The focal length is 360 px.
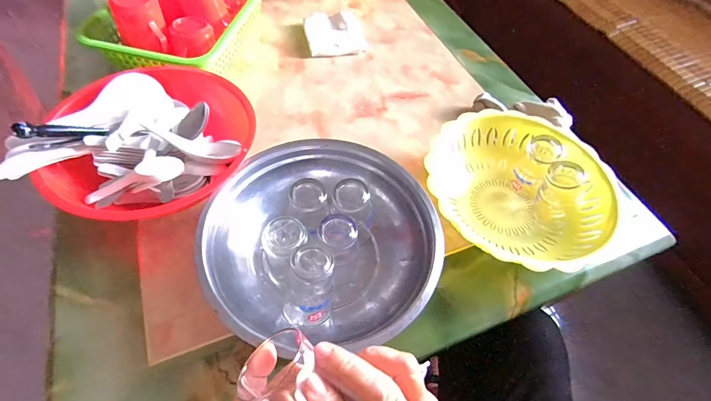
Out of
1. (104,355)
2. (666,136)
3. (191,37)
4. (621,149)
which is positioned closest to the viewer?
(104,355)

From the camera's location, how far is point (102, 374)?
1.195 feet

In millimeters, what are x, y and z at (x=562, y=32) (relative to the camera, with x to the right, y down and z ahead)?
(591, -479, 1021)

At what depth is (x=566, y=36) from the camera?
102.1 cm

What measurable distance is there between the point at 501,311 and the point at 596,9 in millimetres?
986

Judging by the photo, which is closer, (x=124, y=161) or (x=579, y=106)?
(x=124, y=161)

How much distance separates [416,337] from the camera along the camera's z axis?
41.9 centimetres

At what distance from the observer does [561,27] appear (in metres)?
1.013

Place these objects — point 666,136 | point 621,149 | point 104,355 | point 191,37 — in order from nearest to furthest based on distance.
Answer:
point 104,355 < point 191,37 < point 666,136 < point 621,149

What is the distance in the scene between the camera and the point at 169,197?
0.420 m

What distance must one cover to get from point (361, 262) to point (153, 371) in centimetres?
25.1

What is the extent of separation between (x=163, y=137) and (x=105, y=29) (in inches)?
11.74

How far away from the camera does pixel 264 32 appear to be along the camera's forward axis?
70.6 centimetres

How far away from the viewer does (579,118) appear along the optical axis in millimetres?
1165

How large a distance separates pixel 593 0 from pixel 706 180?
1.820 ft

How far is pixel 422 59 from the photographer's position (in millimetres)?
693

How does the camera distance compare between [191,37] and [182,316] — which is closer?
[182,316]

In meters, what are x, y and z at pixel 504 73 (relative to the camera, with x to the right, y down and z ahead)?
(0.283, -0.241, 0.682)

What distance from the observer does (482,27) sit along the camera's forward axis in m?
1.317

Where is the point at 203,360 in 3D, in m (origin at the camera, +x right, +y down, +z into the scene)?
(-0.159, 0.167, 0.374)

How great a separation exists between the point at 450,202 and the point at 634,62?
0.737 meters

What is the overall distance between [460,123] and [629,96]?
0.741 m

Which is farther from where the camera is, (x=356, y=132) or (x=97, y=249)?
(x=356, y=132)
